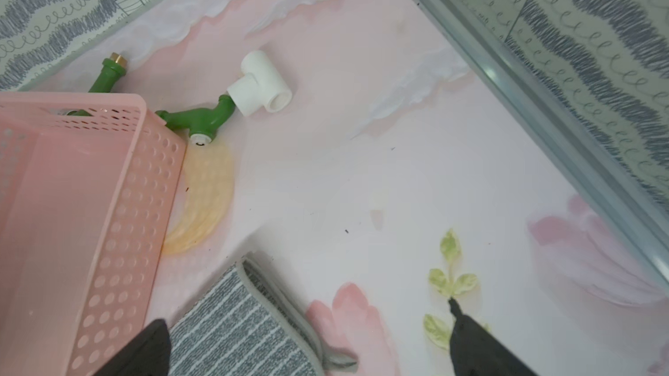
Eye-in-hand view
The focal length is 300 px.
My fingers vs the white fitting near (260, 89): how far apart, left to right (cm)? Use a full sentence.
I need to move sideways to line up with the white fitting near (260, 89), and the move is 5.7 centimeters left.
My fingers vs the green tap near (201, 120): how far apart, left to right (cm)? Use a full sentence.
I need to move sideways to line up with the green tap near (201, 120), and the move is 12.8 centimeters left.
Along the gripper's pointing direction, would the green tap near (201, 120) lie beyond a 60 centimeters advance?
no
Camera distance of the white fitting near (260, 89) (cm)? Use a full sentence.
The white fitting near (260, 89) is at a depth of 33.9 centimeters.
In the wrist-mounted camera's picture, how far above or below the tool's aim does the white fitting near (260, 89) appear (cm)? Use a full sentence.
The end-effector-frame vertical offset from the gripper line to the white fitting near (260, 89) comes out to 1.1 centimeters up.
